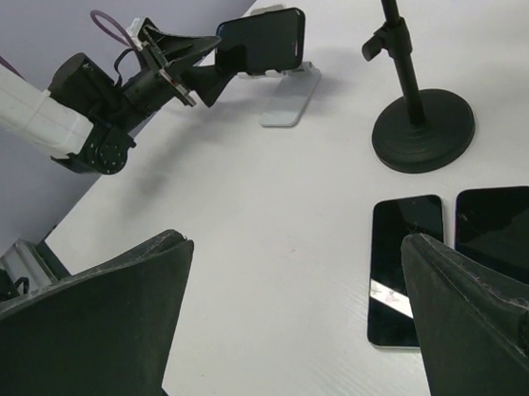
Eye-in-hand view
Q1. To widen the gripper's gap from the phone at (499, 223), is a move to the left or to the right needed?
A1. left

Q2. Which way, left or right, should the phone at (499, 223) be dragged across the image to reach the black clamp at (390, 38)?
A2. left

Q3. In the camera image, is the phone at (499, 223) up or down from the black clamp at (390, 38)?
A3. down

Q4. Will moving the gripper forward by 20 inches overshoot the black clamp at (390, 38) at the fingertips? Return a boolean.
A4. True

